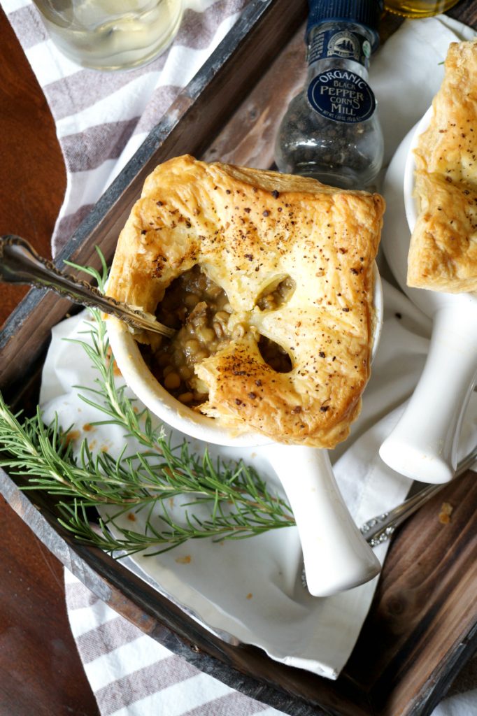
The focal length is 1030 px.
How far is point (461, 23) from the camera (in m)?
0.526
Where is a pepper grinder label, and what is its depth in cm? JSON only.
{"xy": [341, 96], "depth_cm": 47.9}
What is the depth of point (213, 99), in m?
0.510
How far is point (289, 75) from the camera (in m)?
0.536
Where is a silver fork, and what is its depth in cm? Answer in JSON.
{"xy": [407, 507], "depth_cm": 51.3}
